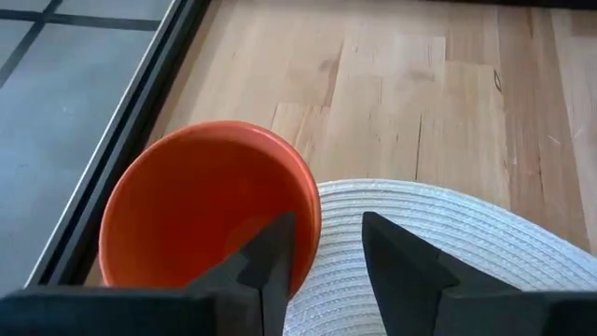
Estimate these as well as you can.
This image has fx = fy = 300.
distance the spot at [242, 27] to the small orange cup near [201, 210] = 21.2 centimetres
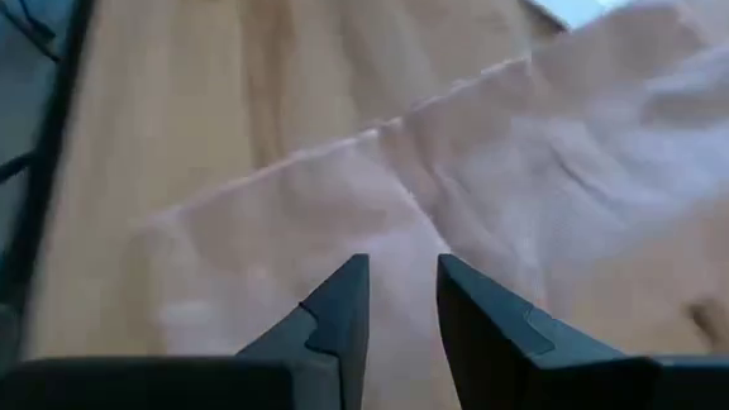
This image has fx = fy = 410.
distance the spot at [376, 136] to the cloth near [496, 165] = 5.1 centimetres
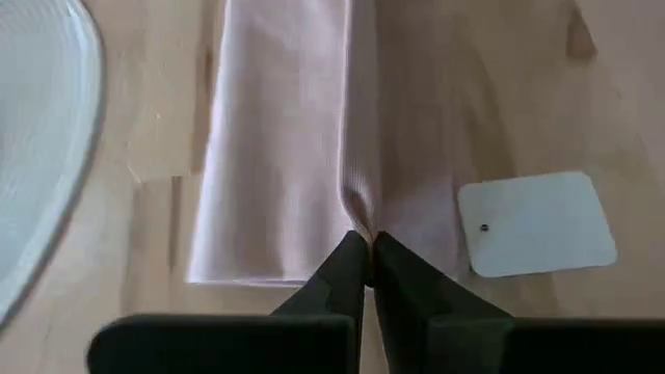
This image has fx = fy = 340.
distance the small white card near [536, 222] to the spot at [324, 119] = 9.9 centimetres
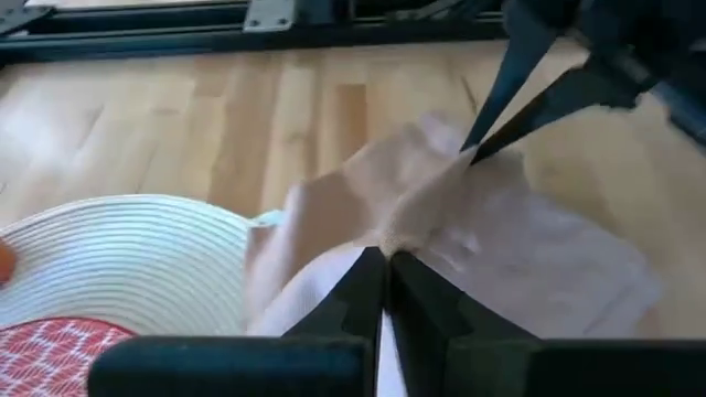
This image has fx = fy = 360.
distance the spot at [372, 203] to the spot at [340, 77] = 15.9 centimetres
